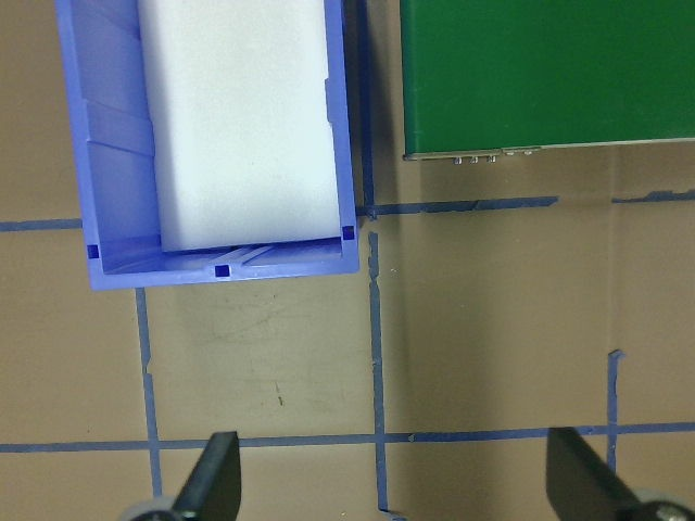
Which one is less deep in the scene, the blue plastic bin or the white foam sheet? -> The blue plastic bin.
